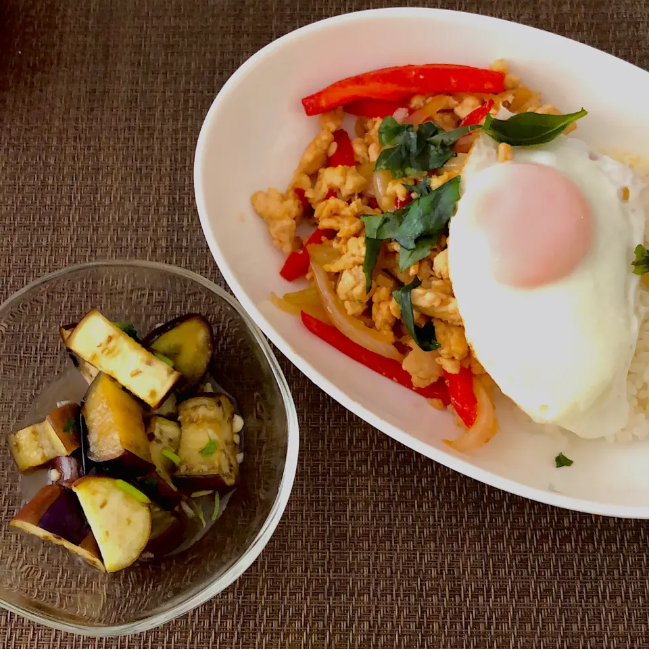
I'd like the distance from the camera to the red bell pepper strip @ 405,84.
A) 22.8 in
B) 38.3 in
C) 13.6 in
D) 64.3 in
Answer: C)
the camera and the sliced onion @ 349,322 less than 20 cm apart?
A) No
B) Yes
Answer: A)
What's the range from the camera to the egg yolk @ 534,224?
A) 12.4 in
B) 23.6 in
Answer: A)
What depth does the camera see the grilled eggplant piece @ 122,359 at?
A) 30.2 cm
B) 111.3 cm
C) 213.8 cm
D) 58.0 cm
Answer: A)
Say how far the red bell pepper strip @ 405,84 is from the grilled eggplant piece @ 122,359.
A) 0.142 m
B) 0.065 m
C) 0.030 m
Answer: A)
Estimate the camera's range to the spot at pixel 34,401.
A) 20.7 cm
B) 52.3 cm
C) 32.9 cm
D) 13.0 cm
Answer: C)
